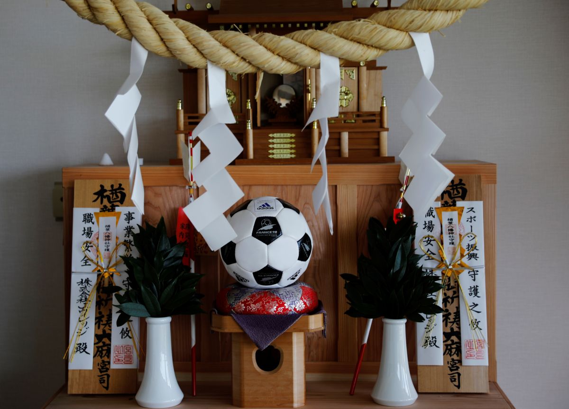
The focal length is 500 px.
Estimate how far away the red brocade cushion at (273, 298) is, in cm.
128.7
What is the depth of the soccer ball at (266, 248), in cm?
126.7
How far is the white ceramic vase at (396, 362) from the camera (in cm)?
131.9
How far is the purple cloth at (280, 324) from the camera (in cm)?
126.0
